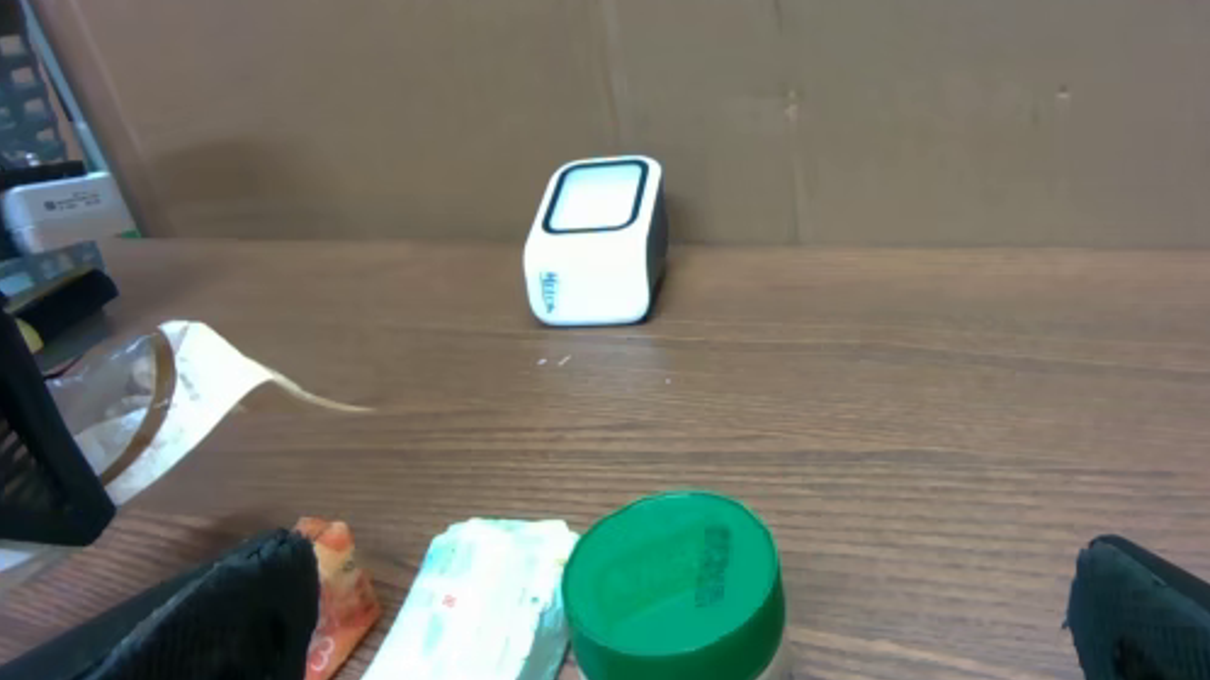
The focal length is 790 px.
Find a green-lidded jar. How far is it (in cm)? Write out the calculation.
Location: (674, 591)
Opposite edges: (567, 608), (783, 608)
Apparent span = 783 - 567 = 216 px
Actual span ≈ 6.2 cm
Distance from the camera = focal length · actual span / apparent span = 790 · 6.2 / 216 = 22.7 cm
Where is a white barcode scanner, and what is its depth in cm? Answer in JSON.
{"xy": [594, 261], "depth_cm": 54.3}
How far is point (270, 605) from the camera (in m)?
0.09
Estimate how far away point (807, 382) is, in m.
0.47
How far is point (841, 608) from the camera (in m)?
0.32
